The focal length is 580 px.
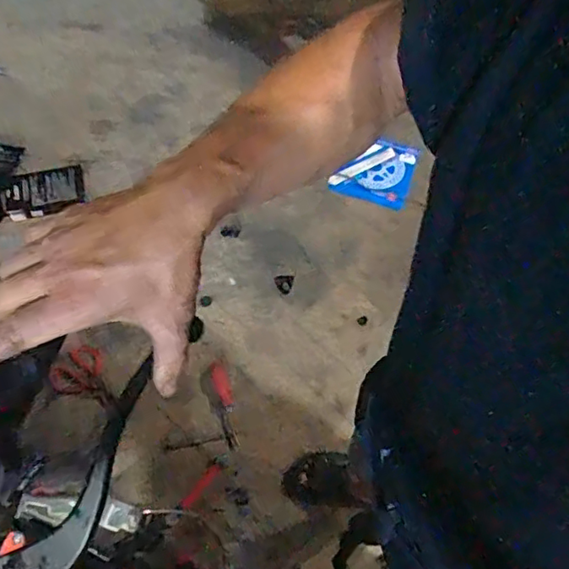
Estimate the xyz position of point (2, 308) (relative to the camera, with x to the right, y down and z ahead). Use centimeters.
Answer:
(-16.1, 1.4, 33.3)

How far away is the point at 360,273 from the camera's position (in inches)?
60.71

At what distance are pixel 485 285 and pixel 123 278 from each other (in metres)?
0.248

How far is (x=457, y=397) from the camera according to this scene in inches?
16.83

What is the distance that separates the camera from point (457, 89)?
0.365m

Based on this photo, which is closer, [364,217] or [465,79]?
[465,79]

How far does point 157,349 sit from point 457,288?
0.215 metres

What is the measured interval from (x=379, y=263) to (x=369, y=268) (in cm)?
3.2

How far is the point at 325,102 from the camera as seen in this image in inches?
14.74

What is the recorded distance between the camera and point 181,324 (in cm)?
35.0

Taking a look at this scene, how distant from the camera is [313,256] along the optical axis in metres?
1.492

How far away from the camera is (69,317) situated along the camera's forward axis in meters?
0.318

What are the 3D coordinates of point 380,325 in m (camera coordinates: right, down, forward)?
(0.226, 0.097, 1.372)

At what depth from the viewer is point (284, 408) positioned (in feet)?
4.299

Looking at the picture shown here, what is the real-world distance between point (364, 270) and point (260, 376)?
1.388 ft

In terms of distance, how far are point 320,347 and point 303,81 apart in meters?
1.020

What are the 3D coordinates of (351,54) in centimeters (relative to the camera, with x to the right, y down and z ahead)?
(4.4, -15.0, 37.8)

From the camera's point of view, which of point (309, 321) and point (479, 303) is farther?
point (309, 321)

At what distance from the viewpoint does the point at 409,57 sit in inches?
13.85

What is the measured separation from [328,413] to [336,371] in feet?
0.315

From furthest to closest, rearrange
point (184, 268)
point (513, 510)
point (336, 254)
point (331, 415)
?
point (336, 254)
point (331, 415)
point (513, 510)
point (184, 268)

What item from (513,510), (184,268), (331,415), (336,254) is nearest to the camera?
(184,268)

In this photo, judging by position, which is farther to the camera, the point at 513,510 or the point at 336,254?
the point at 336,254
